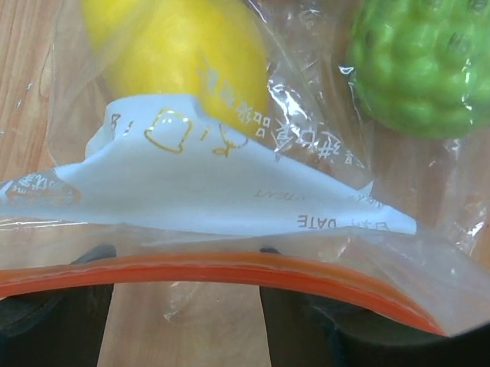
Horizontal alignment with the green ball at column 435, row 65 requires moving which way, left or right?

right

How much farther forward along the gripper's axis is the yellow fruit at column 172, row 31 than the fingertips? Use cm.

5.4 centimetres

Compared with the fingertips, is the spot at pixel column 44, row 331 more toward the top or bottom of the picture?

bottom

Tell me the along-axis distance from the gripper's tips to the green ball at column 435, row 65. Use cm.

5.6 centimetres

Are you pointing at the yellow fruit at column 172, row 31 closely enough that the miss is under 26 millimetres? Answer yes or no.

no

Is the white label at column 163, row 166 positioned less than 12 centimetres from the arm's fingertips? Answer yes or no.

yes

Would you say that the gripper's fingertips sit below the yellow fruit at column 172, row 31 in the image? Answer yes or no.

yes

